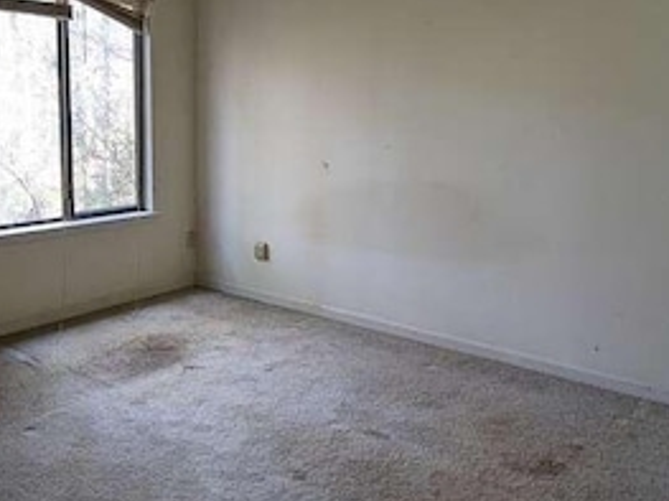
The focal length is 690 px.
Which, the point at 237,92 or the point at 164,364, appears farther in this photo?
the point at 237,92

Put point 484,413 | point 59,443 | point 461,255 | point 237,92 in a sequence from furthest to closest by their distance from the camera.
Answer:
point 237,92 → point 461,255 → point 484,413 → point 59,443

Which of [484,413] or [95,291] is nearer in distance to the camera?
[484,413]

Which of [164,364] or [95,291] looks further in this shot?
[95,291]

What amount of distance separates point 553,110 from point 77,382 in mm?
2611

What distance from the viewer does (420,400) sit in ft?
10.6

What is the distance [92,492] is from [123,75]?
2.80 m

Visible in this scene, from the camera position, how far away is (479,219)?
3.69 metres

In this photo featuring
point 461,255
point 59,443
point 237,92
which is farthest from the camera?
point 237,92

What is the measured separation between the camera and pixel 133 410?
9.72 ft

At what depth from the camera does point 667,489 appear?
8.62ft

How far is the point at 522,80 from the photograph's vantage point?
344 cm

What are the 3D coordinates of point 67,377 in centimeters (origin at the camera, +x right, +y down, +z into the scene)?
(-130, 61, 326)

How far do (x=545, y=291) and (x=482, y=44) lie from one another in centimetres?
127

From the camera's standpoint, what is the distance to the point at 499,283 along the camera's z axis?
369 cm

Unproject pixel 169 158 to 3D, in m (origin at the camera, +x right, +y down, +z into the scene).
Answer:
(-1.15, -0.64, 4.59)

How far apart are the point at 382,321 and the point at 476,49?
1626 millimetres

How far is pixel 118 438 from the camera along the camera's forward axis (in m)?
2.71

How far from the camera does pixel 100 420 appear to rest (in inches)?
112

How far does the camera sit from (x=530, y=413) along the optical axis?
3.17m

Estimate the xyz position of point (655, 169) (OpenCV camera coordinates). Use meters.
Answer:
(1.38, -0.37, 3.18)

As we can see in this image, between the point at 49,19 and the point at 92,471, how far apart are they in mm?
2619

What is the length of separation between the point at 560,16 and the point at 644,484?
6.61 feet
